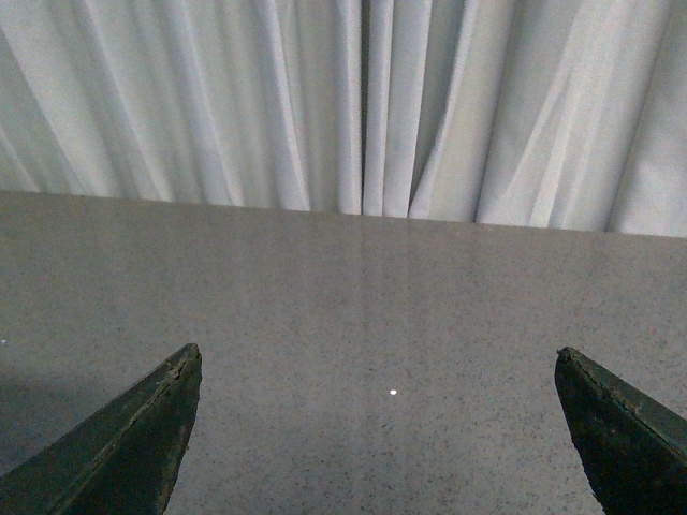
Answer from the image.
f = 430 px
Measured from the camera, is point (194, 135) farther than point (83, 325)?
Answer: Yes
Point (321, 318): more than 0.9 meters from the lens or not?
Answer: No
does point (326, 313) sit further than 0.82 meters away from the lens
Answer: No
Quick one: point (645, 190) nearer the lens than point (365, 359)?
Answer: No
